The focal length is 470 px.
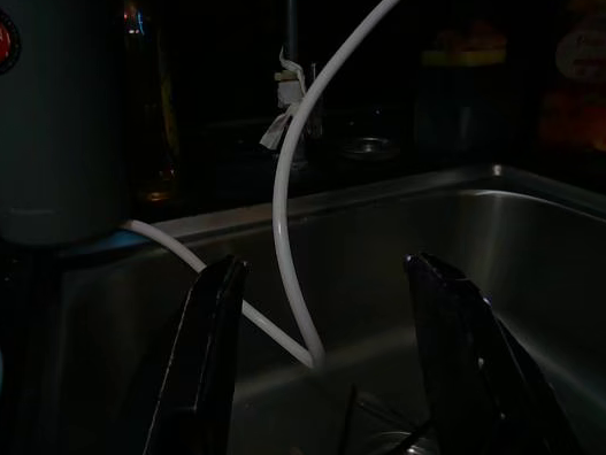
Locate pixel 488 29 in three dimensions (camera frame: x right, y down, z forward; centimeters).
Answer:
(22.1, -23.8, 56.3)

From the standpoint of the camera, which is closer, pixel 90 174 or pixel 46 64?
pixel 46 64

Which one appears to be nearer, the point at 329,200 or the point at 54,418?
the point at 54,418

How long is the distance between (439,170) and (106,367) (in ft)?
1.306

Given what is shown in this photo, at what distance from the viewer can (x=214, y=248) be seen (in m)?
0.440

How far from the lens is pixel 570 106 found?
0.548m

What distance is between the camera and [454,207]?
0.546 metres

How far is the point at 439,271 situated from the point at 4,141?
33.6cm

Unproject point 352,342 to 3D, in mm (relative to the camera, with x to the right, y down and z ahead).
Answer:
(56, 132, 547)

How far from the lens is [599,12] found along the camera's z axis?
0.508 metres

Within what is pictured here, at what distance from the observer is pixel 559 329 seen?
526mm

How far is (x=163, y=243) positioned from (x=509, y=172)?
41.3cm

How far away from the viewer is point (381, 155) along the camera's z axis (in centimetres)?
55.2

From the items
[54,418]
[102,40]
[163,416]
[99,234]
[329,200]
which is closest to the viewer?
[163,416]

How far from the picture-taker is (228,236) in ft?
1.460

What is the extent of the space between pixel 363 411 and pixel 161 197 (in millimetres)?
300

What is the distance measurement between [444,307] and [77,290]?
0.348 metres

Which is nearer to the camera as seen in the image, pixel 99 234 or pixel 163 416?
pixel 163 416

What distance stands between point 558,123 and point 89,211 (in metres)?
0.522

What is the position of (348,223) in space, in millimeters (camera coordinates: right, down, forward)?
(47, -5, 490)

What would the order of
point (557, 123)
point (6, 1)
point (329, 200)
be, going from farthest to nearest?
1. point (557, 123)
2. point (329, 200)
3. point (6, 1)

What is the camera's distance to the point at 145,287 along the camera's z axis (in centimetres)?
40.8

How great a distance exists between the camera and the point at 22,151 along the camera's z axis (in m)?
0.326
